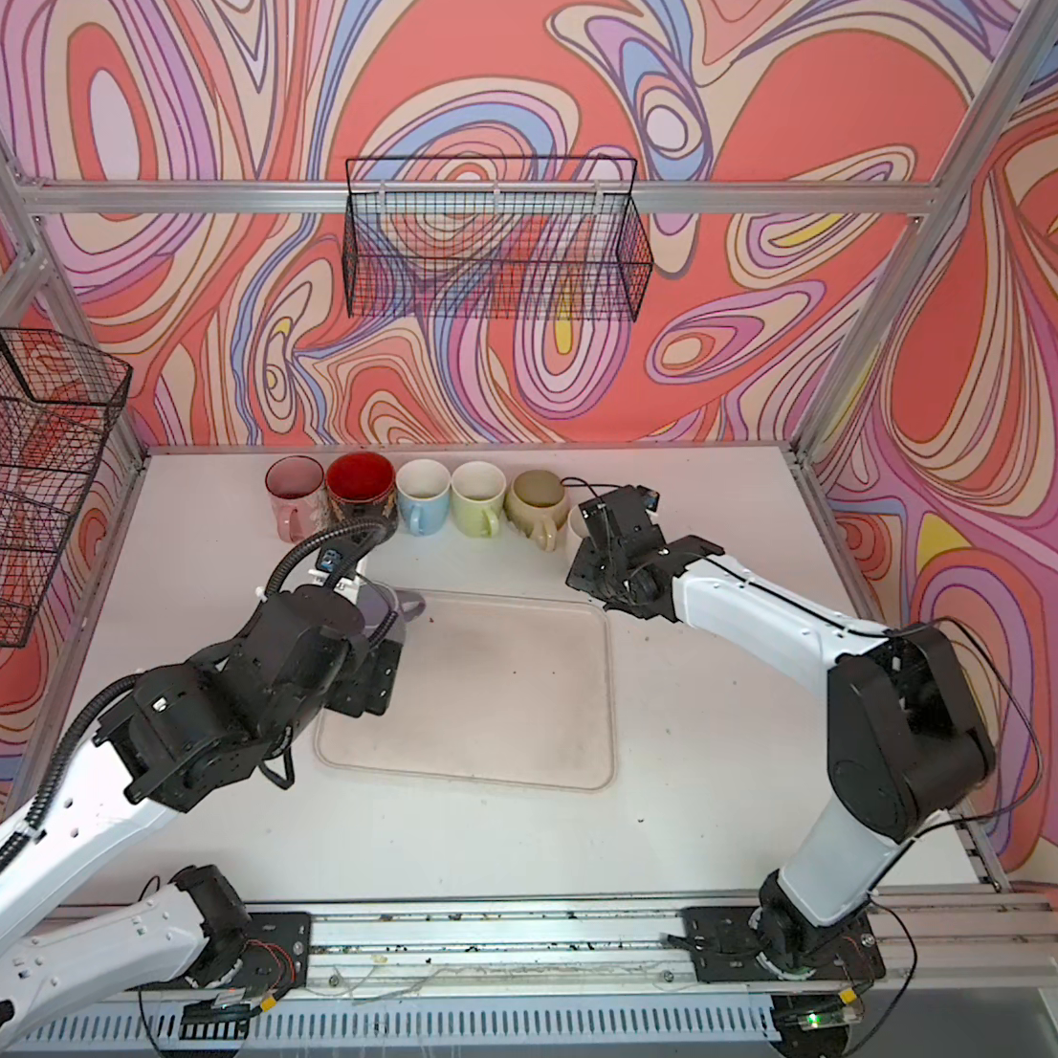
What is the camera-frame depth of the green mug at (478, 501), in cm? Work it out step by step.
Actual size ≈ 11.9 cm
Edges: (478, 462), (478, 540)
Size in the image = 540 - 462 = 78 px
Focal length ≈ 700 px
Distance from the camera = focal length · actual size / size in the image = 700 · 11.9 / 78 = 106.8 cm
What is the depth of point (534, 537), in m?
1.066
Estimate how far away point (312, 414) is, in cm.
121.6
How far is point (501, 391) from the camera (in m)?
1.188
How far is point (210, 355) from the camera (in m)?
1.123
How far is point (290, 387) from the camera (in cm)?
117.2
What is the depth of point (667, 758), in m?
0.905
